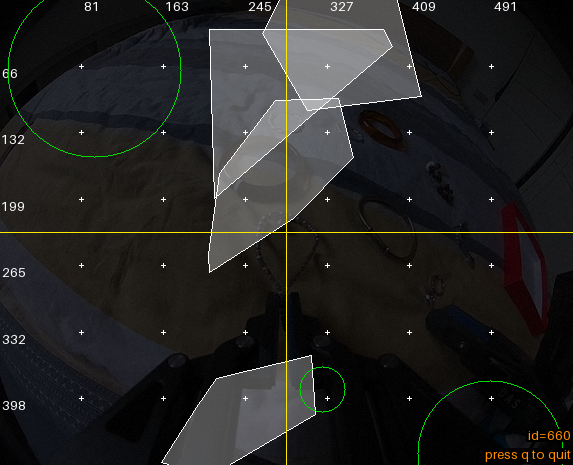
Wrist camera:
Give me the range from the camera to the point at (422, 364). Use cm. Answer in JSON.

{"value_cm": 13.0}

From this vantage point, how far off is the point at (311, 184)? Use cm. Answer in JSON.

{"value_cm": 18.5}

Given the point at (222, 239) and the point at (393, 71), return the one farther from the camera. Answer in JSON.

{"value": "point at (393, 71)"}

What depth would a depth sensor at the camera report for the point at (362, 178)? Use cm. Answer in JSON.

{"value_cm": 20.4}

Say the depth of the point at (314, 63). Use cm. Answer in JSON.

{"value_cm": 36.4}

